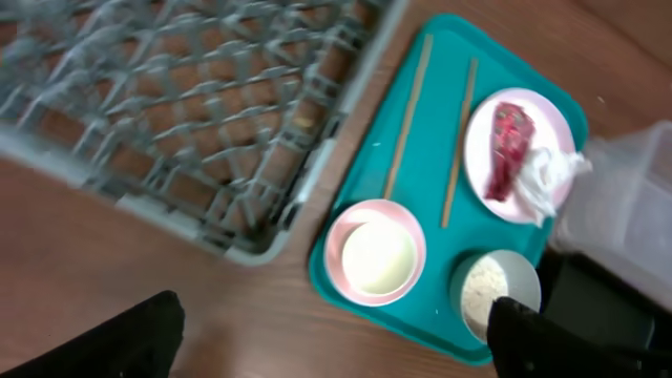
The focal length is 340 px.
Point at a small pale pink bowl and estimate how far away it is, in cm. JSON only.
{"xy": [372, 210], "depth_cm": 39.0}
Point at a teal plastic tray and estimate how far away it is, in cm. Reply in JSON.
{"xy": [418, 316], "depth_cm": 44.7}
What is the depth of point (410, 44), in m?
0.457
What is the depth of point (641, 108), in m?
0.564
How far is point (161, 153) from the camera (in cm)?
36.7
